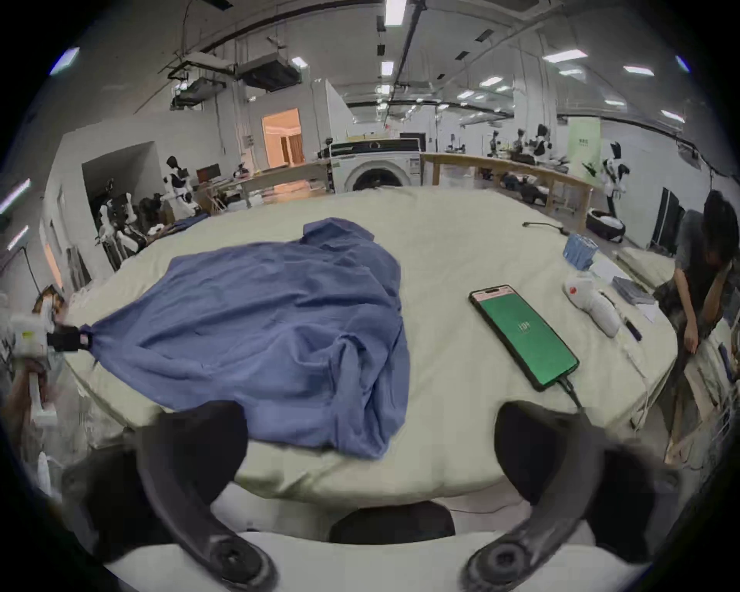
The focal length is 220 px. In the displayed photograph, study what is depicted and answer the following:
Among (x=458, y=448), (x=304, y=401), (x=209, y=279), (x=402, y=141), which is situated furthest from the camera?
(x=402, y=141)

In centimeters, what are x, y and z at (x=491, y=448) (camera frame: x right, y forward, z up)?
(9.8, 13.1, -12.3)

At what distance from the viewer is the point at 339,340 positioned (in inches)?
7.83

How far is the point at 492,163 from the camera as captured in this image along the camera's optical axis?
3.750 ft

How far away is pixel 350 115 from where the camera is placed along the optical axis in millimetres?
5568

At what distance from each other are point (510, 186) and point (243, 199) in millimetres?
5460

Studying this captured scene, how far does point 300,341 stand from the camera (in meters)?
0.209

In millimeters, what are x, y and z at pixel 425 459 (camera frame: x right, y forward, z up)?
(43, 134, -125)

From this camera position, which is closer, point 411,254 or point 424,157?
point 411,254

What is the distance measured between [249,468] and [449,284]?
333mm

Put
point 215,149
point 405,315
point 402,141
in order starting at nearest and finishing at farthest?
point 405,315, point 402,141, point 215,149

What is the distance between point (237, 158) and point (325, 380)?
6584mm

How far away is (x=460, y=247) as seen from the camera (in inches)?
16.29

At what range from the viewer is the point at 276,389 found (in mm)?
174

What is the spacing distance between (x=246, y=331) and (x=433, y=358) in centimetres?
22.8

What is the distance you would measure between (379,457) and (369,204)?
0.734m

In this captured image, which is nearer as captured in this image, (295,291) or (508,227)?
(295,291)

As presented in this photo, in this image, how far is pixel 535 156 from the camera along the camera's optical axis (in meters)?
2.592

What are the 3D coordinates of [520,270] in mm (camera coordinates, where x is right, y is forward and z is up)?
(272, 334, 46)

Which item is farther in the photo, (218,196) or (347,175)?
(218,196)

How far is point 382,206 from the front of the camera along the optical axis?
68.9cm

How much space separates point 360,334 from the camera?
0.210 m

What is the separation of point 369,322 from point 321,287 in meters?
0.098
